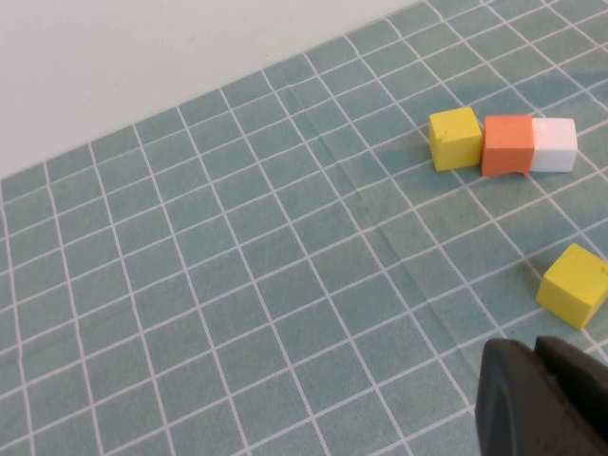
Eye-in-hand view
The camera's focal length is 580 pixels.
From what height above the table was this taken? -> approx. 39.5 cm
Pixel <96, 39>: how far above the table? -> approx. 10.5 cm
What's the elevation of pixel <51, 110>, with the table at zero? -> approx. 5.4 cm
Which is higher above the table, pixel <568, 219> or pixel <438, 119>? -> pixel <438, 119>
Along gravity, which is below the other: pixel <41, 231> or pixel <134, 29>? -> pixel <41, 231>
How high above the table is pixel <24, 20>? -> approx. 14.6 cm
